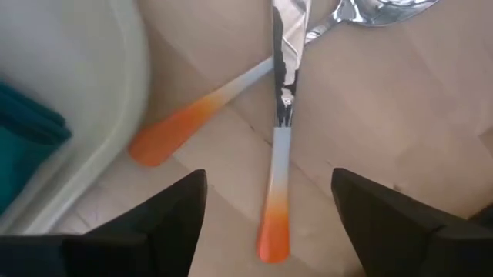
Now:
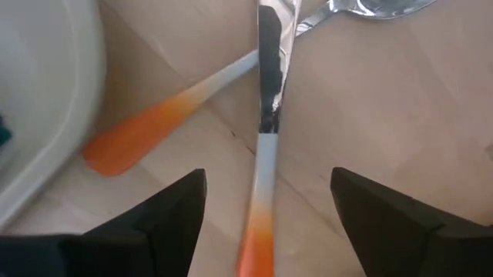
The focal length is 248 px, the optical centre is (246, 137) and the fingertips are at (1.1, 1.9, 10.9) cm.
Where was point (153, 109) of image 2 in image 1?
[185, 109]
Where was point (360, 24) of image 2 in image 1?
[361, 31]
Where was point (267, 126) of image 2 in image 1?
[280, 121]
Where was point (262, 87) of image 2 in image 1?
[277, 87]
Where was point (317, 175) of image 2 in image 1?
[326, 162]
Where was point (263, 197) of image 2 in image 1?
[279, 184]
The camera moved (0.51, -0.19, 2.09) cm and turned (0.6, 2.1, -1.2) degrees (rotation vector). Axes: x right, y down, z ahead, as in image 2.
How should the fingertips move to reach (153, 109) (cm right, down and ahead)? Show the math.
Match in image 1: (185, 109)
Lens distortion: small
Without the rotation = (185, 109) rotated by (-0.6, -2.1, 1.2) degrees = (176, 110)
Parallax in x = 176 - 153 = 23 px
Pixels from centre = 176 - 246 = -70 px
Depth = (focal length * move right - pixels from centre * move ahead) / parallax = (248 * 0.51 - (-70) * 2.09) / 23 = (126.48 - (-146.3)) / 23 = 272.78 / 23 = 11.9 cm
Right of the camera = (x - centre x) * depth / focal length = (153 - 246) * 11.9 / 248 = -4.5 cm
Down from the camera = (y - centre y) * depth / focal length = (109 - 137) * 11.9 / 248 = -1.3 cm
Offset = (right, down, depth) - fingertips = (-4.5, -1.3, 11.9) - (1.1, 1.9, 10.9) = (-5.6, -3.2, 1.0) cm
If I closed now, would that point be between the fingertips? no
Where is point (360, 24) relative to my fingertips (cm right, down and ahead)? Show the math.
Match in image 1: (361, 31)
Lens distortion: small
Without the rotation = (361, 31) rotated by (-0.6, -2.1, 1.2) degrees = (352, 38)
Parallax in y = 38 - 24 = 14 px
Pixels from centre = 38 - 137 = -99 px
Depth = (focal length * move down - pixels from centre * move ahead) / parallax = (248 * (-0.19) - (-99) * 2.09) / 14 = (-47.12 - (-206.91)) / 14 = 159.79 / 14 = 11.4 cm
Right of the camera = (x - centre x) * depth / focal length = (360 - 246) * 11.4 / 248 = 5.2 cm
Down from the camera = (y - centre y) * depth / focal length = (24 - 137) * 11.4 / 248 = -5.2 cm
Offset = (right, down, depth) - fingertips = (5.2, -5.2, 11.4) - (1.1, 1.9, 10.9) = (4.1, -7.1, 0.5) cm
If I closed now, would that point be between the fingertips? no
